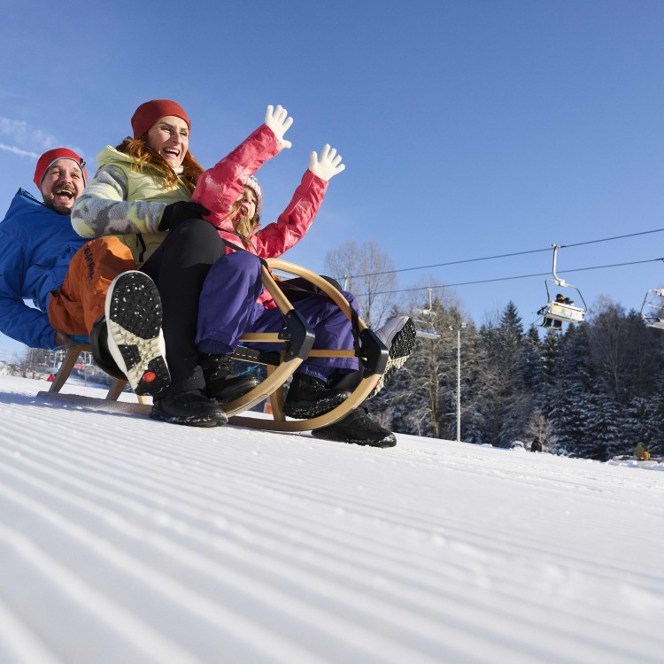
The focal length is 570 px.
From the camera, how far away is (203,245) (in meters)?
1.48

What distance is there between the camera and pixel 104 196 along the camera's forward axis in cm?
163

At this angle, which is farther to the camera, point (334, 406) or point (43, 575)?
point (334, 406)

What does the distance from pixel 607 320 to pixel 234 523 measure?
2682 centimetres

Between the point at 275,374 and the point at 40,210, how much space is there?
155cm

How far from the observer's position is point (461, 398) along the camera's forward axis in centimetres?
2288

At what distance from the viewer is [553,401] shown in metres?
24.2

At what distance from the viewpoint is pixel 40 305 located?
2.33m

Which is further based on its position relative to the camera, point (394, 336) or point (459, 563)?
point (394, 336)

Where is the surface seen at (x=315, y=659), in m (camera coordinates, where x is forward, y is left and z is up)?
(0.25, 0.01, -0.14)

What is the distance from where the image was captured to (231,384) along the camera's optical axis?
4.99ft

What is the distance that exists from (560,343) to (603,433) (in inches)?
201

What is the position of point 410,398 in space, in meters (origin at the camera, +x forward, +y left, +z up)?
(21.73, -2.97, -2.53)

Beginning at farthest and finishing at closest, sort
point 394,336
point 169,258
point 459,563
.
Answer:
point 394,336 > point 169,258 > point 459,563

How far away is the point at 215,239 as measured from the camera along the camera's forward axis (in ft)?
4.96

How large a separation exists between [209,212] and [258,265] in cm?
22

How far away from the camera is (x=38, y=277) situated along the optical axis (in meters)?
2.27

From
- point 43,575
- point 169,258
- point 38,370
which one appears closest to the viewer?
point 43,575

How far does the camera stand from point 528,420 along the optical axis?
23.4 m

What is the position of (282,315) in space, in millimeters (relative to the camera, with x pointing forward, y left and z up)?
(1498, 128, 43)

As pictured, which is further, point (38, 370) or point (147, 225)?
point (38, 370)

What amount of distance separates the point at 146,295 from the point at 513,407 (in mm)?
24028

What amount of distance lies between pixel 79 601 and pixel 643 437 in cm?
2504
